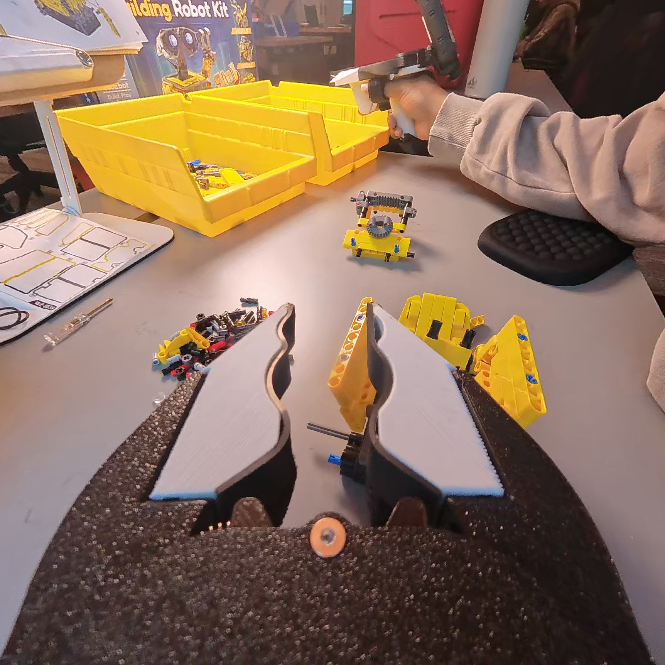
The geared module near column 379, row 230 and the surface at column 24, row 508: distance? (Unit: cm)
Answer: approximately 34.8 centimeters
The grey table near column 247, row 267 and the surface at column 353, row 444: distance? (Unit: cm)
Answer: approximately 24.0 centimeters
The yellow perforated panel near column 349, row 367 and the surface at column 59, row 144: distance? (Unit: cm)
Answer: approximately 39.3 centimeters
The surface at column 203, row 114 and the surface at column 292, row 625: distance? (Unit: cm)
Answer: approximately 67.7 centimeters
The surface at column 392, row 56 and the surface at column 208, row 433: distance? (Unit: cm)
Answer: approximately 111.5 centimeters
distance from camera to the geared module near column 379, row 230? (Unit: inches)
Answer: approximately 13.5 inches
